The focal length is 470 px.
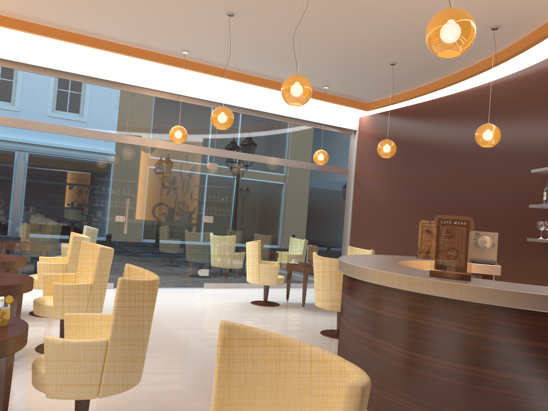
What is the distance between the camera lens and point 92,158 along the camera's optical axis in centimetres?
791

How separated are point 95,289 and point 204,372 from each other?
129 centimetres

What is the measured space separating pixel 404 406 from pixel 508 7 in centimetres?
459

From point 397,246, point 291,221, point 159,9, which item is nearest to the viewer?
point 159,9

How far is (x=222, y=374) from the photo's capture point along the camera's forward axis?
168 cm

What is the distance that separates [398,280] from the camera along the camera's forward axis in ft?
10.4

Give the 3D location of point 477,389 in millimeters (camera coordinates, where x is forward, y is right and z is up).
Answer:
(2822, 1208, -1093)

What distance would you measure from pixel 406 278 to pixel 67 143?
642 centimetres

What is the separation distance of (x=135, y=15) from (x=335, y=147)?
5.25 meters

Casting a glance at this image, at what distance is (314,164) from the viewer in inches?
397

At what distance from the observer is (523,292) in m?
2.69

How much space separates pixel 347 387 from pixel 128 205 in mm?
7481

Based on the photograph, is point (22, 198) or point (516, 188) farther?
point (22, 198)

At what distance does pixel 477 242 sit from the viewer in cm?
511

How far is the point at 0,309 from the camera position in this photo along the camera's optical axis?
265 cm

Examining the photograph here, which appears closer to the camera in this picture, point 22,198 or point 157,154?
point 22,198

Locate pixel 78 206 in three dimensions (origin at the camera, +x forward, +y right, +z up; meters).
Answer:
(7.81, -3.22, -0.02)

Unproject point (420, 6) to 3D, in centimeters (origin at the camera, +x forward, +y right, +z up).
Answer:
(553, 171, 232)

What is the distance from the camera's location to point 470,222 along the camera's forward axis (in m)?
3.07

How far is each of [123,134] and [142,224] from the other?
158cm

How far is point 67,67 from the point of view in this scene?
7621 mm

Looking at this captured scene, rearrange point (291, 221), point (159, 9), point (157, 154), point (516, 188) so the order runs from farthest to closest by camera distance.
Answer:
point (291, 221), point (157, 154), point (516, 188), point (159, 9)

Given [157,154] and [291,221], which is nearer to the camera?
[157,154]
